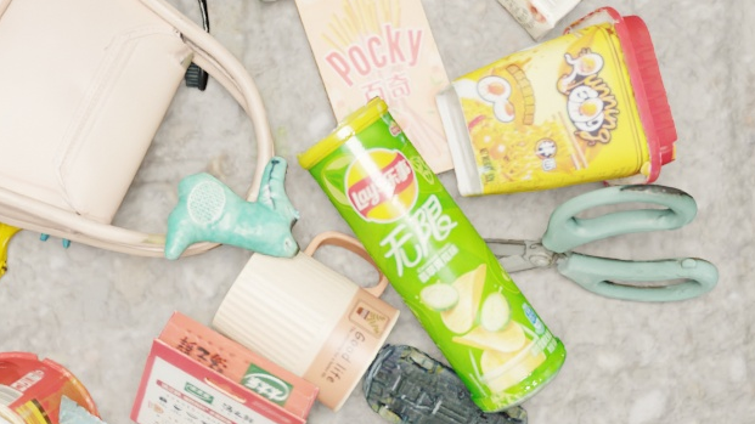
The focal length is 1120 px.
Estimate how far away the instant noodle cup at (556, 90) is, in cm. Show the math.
Edge pixels: (436, 103), (669, 103)
Actual span parallel to the image plane ~ 15.3 cm
Span in pixels = 669 - 436 = 233 px
Depth = focal length * actual span / span in pixels = 1120 * 15.3 / 233 = 73.5 cm
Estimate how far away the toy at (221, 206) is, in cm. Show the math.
Edge pixels: (168, 216), (298, 216)
Actual span parallel to the image plane ~ 8.7 cm
Span in pixels = 298 - 168 = 130 px
Depth = focal length * actual span / span in pixels = 1120 * 8.7 / 130 = 75.0 cm
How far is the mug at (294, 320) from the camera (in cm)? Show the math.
Edge pixels: (249, 257), (380, 349)
Actual span parallel to the image plane ~ 11.3 cm
Span in pixels = sqrt((380 - 249)**2 + (349 - 257)**2) = 160 px
Depth = focal length * actual span / span in pixels = 1120 * 11.3 / 160 = 79.1 cm
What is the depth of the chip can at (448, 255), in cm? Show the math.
Edge pixels: (339, 126), (536, 393)
Actual span parallel to the image plane ~ 22.3 cm
Span in pixels = sqrt((536 - 339)**2 + (393 - 126)**2) = 332 px
Depth = focal length * actual span / span in pixels = 1120 * 22.3 / 332 = 75.2 cm
